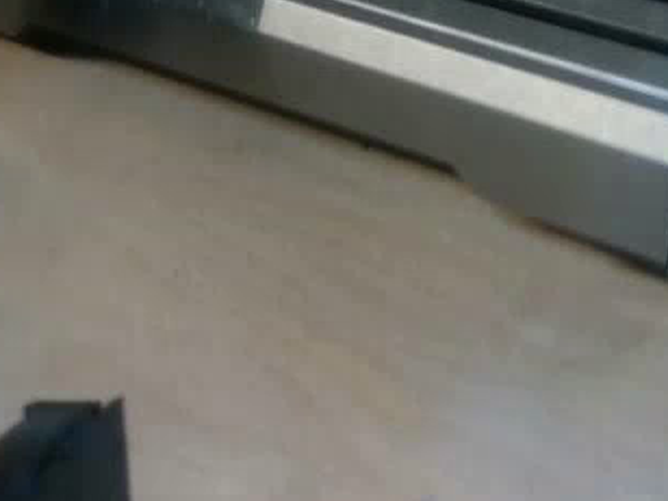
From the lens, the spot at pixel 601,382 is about 34.7 cm away.
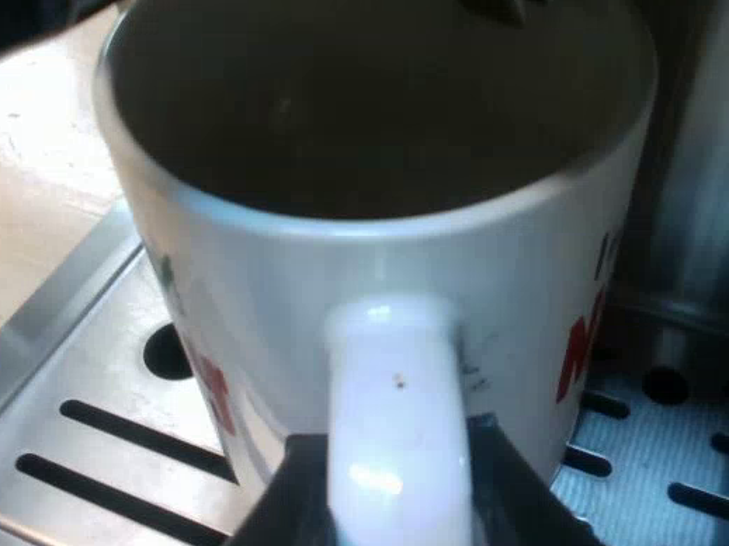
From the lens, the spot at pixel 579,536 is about 8.1 cm away.
